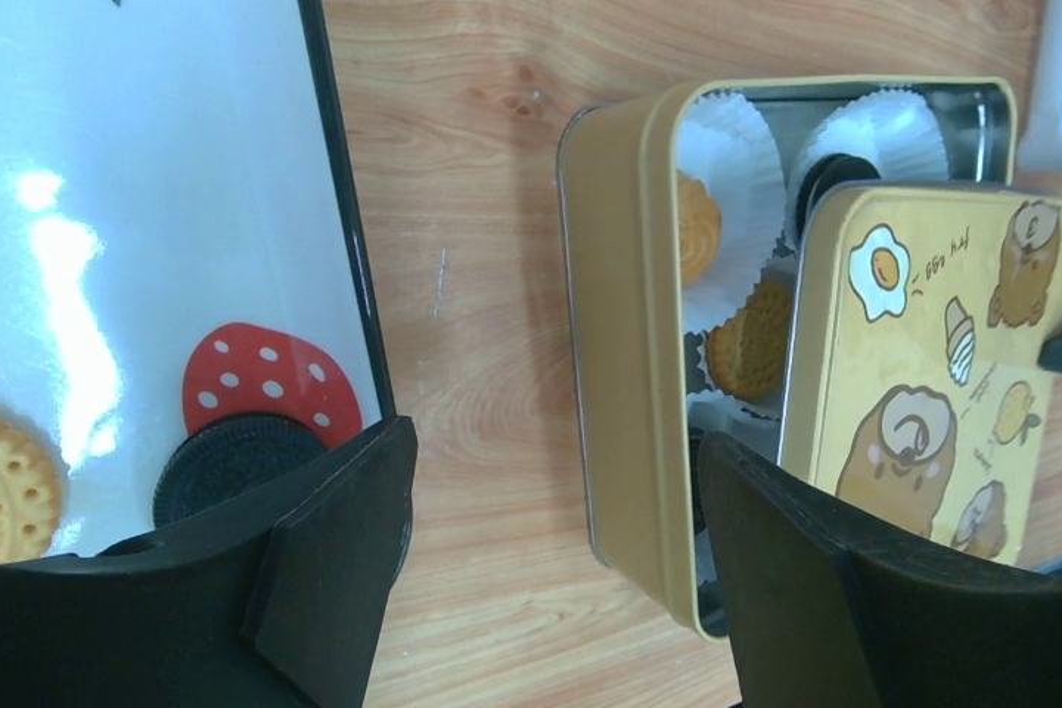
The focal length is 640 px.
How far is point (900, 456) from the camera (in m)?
0.23
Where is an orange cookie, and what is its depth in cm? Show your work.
Location: (699, 227)
Endpoints: (697, 181), (701, 275)
Apparent size = sqrt((701 - 697)^2 + (275 - 181)^2) = 94 px
Physical size: about 3.4 cm
Distance from the camera = focal length * physical size / apparent size = 640 * 3.4 / 94 = 23.1 cm
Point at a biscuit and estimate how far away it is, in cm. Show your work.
Location: (747, 342)
Endpoints: (740, 397), (755, 288)
Apparent size = sqrt((755 - 740)^2 + (397 - 288)^2) = 110 px
Physical size: about 4.3 cm
Distance from the camera = focal length * physical size / apparent size = 640 * 4.3 / 110 = 25.0 cm
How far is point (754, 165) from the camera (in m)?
0.25
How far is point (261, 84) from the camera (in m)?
0.16
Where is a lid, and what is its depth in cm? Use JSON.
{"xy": [938, 266], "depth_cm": 22.7}
